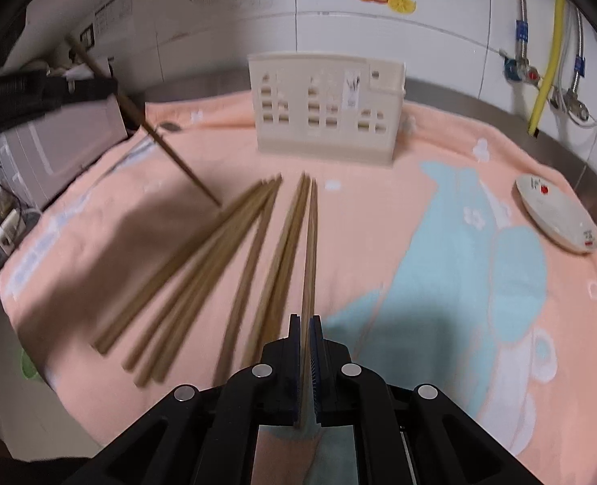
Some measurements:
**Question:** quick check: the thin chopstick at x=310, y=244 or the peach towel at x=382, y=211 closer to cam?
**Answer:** the thin chopstick

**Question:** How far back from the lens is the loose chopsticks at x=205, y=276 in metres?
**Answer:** about 0.184 m

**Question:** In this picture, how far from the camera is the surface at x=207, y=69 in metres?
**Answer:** about 0.403 m

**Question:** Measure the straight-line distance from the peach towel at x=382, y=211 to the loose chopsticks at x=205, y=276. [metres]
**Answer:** about 0.178 m

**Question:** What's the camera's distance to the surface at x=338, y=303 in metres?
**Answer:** about 0.168 m

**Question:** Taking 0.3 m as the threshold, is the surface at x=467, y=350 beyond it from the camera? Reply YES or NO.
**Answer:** NO

